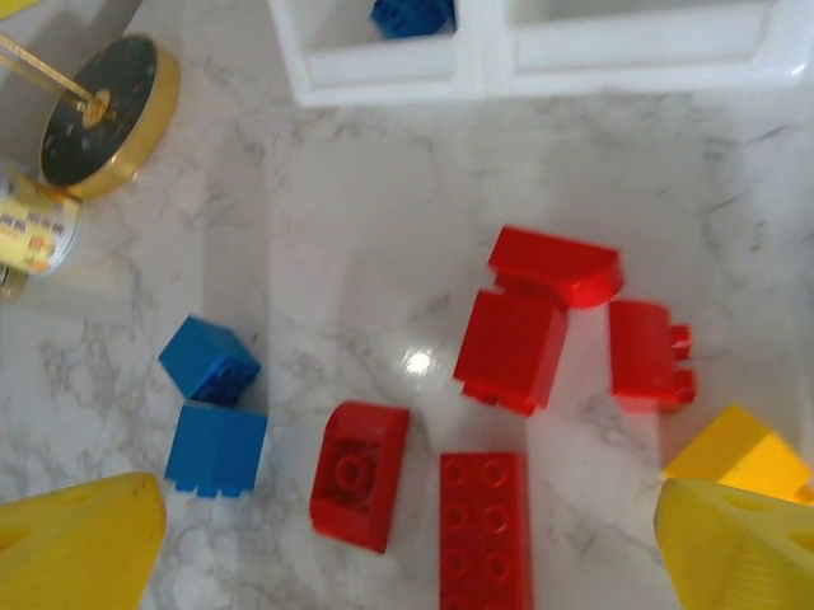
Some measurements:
1. Assuming the black-and-gold round disc stays put, should the red lego at (363, 441) be carried down or up in the picture to reach it?
A. down
B. up
B
2. When the yellow lego at (739, 451) is the comparison point, does the red lego at (363, 441) sit closer to the camera or farther from it?
A. farther
B. closer
A
3. Which horizontal direction in the frame leads the yellow lego at (739, 451) to the red lego at (363, 441)?
A. left
B. right
A
4. To land on the black-and-gold round disc, should the yellow lego at (739, 451) move up or down on screen?
A. down
B. up
B
5. In terms of the image's left and right, which way does the black-and-gold round disc go to reach the yellow lego at (739, 451)?
A. right
B. left
A
